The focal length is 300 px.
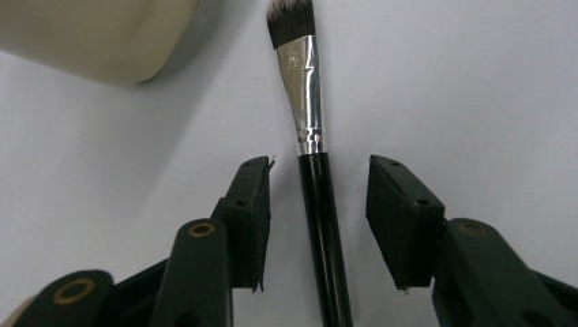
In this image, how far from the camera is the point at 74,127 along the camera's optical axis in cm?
13.5

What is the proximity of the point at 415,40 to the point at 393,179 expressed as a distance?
0.222 ft

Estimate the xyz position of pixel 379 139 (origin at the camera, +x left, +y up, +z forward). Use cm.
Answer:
(-3.6, 1.0, 11.8)

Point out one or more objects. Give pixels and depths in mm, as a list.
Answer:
- cup [96,34]: 89 mm
- makeup brush [310,136]: 115 mm

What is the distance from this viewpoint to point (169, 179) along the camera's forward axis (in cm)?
12.9

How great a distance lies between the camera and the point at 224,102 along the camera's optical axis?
0.414 feet

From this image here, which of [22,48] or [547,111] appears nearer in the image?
[22,48]

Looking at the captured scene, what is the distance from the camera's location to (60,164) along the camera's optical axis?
13.6cm

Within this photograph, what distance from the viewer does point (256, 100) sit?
4.90 inches

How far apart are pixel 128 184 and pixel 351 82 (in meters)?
0.106

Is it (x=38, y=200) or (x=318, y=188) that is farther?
(x=38, y=200)

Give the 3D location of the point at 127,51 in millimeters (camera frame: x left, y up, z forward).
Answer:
(57, 40, 104)

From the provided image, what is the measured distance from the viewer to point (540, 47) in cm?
11.0

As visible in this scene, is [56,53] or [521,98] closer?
[56,53]

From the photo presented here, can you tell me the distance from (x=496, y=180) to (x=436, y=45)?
57 millimetres

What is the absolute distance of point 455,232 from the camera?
65 mm

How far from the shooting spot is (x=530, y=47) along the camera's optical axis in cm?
11.1

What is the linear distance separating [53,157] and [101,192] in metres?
0.029
